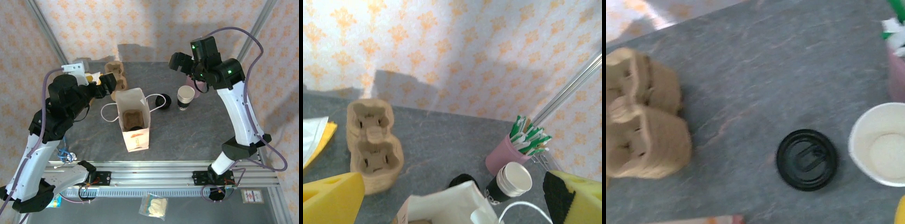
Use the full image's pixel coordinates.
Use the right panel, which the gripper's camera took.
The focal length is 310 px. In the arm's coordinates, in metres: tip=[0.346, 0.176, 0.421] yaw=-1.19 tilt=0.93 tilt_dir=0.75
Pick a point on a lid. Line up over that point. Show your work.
Lid: at (806, 159)
Spot straight below the gripper: (867, 217)
Offset right in the image ~ -0.073 m
Offset up in the image ~ 0.084 m
Image right, in the arm's axes = (cos(yaw), sin(yaw)) = (cos(-1.19), sin(-1.19)) = (0.372, -0.928)
Image up, in the arm's axes = (-sin(yaw), cos(yaw)) = (0.928, 0.372)
Move = offset right * image right + offset up * image up = -0.073 * (0.372, -0.928) + 0.084 * (0.928, 0.372) = (0.051, 0.099) m
Target = tip + move = (0.346, 0.176) + (0.051, 0.099) = (0.397, 0.275) m
Distance to move = sqrt(0.051**2 + 0.099**2) = 0.111 m
Lined up before the move (within 0.02 m)? 0.111 >= 0.02, so no
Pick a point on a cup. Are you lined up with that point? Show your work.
Cup: at (897, 144)
Spot straight below the gripper: (867, 217)
Offset right in the image ~ 0.055 m
Offset up in the image ~ 0.091 m
Image right, in the arm's axes = (cos(yaw), sin(yaw)) = (cos(-1.19), sin(-1.19)) = (0.372, -0.928)
Image up, in the arm's axes = (-sin(yaw), cos(yaw)) = (0.928, 0.372)
Move = offset right * image right + offset up * image up = 0.055 * (0.372, -0.928) + 0.091 * (0.928, 0.372) = (0.105, -0.017) m
Target = tip + move = (0.346, 0.176) + (0.105, -0.017) = (0.451, 0.159) m
Distance to move = sqrt(0.105**2 + (-0.017)**2) = 0.106 m
Lined up (within 0.02 m)? 0.106 >= 0.02, so no
